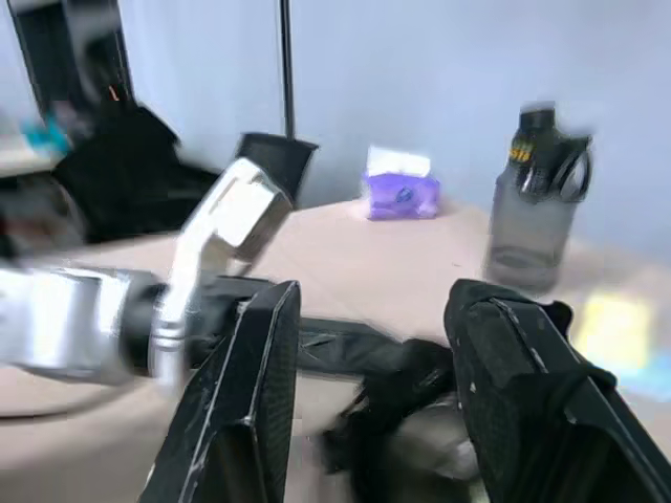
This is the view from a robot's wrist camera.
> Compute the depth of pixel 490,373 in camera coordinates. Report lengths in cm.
6.8 cm.
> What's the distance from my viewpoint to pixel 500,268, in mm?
Approximately 471 mm.
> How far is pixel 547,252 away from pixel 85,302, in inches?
The distance is about 16.6 in.
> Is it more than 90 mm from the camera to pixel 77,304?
Yes
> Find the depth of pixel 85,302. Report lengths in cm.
Pixel 85,302 sits about 19.5 cm away.
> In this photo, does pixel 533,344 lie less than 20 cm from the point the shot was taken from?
Yes
